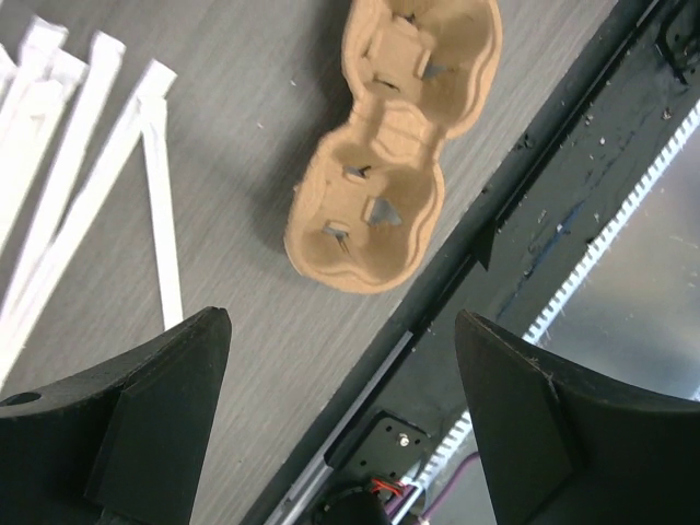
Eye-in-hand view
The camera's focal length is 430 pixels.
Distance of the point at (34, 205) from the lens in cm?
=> Estimated at 24.4 cm.
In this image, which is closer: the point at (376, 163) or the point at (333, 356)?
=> The point at (376, 163) is nearer the lens.
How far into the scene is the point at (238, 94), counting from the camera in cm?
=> The depth is 26.7 cm.
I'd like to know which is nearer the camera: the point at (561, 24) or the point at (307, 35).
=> The point at (307, 35) is closer.
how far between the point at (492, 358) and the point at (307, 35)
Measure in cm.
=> Somewhere around 24.2 cm.
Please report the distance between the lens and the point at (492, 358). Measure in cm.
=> Approximately 11.1 cm.
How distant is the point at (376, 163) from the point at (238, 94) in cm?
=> Around 9.7 cm, point to point.
